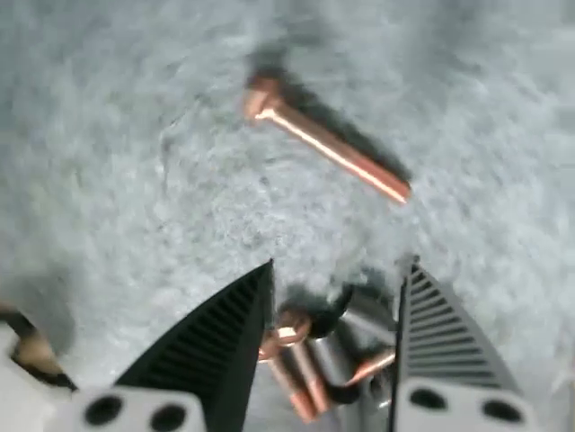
**Which of the surface at (x=349, y=373) and the loose copper-coloured metal bolt at pixel (x=325, y=151) is at the front, depth-wise?**
loose copper-coloured metal bolt at pixel (x=325, y=151)

**Which of the surface at (x=306, y=407) and the surface at (x=182, y=130) is at the front, depth-wise?**
surface at (x=182, y=130)

**Which of the surface at (x=328, y=385) and the surface at (x=181, y=125) is at the front, depth-wise?**
surface at (x=181, y=125)

**Looking at this photo, what's the depth of the surface at (x=129, y=167), in centimetres? Roughly is fine. Number only.**
17

**Tell me the distance from the viewpoint to the surface at (x=436, y=202). Give it in centimetres. Roughly is fine. Number only.**
17

